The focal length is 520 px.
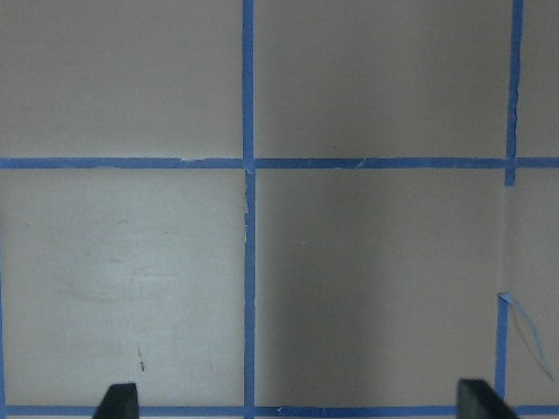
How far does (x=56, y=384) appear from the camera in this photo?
1.625 ft

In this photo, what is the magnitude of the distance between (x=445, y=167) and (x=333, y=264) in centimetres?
13.8

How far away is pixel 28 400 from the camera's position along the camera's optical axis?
0.495 meters

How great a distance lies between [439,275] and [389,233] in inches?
2.47

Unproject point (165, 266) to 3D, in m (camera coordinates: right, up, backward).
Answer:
(-0.108, -0.054, -0.490)

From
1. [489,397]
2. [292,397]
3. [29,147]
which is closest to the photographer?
[489,397]

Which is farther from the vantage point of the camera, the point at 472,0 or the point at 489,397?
the point at 472,0

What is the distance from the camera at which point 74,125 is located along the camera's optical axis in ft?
1.552

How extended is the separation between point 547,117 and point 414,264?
0.182m

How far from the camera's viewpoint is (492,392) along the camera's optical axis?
0.450 ft

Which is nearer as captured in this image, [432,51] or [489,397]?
[489,397]

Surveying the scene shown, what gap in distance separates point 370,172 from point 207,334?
21.8cm

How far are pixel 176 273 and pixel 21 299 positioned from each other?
0.490ft

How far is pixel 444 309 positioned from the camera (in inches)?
19.89

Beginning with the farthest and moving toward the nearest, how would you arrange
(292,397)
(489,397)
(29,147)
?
1. (292,397)
2. (29,147)
3. (489,397)

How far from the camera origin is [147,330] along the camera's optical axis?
49.4cm

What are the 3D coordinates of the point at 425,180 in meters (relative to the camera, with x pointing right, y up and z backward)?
(0.136, 0.027, -0.493)

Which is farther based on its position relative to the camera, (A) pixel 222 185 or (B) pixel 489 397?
(A) pixel 222 185

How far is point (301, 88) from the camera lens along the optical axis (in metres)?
0.480

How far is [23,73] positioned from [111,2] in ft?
0.342

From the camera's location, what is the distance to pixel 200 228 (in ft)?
1.599

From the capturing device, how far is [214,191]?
0.485 metres

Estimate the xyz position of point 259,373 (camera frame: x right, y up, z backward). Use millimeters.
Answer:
(-20, -158, -503)
